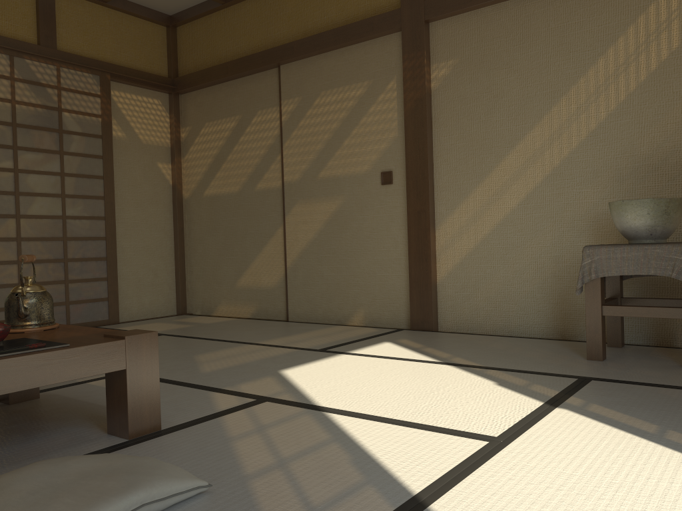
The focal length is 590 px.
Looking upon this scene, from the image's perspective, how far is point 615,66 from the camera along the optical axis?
3528 mm

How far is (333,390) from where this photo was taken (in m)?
2.57

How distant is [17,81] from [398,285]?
3.40 meters

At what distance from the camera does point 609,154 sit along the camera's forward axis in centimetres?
356

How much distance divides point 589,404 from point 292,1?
4129mm

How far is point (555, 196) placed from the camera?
3.76m

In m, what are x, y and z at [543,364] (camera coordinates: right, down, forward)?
(1.02, 0.55, 2.97)

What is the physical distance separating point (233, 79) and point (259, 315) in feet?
7.24

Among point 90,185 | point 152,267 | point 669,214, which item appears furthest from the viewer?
point 152,267

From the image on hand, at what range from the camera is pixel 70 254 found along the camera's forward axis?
500 centimetres

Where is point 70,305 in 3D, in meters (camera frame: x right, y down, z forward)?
(-2.29, 0.42, 4.99)

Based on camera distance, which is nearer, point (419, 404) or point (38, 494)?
point (38, 494)

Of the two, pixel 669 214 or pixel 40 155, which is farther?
pixel 40 155

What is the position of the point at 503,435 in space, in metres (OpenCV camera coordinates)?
(0.53, 0.58, 1.91)

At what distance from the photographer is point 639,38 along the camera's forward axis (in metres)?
3.44

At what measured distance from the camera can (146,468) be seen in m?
1.50

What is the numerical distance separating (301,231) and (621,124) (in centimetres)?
259

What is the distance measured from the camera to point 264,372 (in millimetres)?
2991

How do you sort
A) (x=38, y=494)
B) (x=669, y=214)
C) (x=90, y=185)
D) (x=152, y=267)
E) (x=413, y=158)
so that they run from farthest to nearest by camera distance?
(x=152, y=267), (x=90, y=185), (x=413, y=158), (x=669, y=214), (x=38, y=494)

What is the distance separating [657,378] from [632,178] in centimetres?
137

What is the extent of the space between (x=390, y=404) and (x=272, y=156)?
3376 millimetres

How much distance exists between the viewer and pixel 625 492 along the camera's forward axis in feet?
4.78

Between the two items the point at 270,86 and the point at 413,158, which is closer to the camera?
the point at 413,158
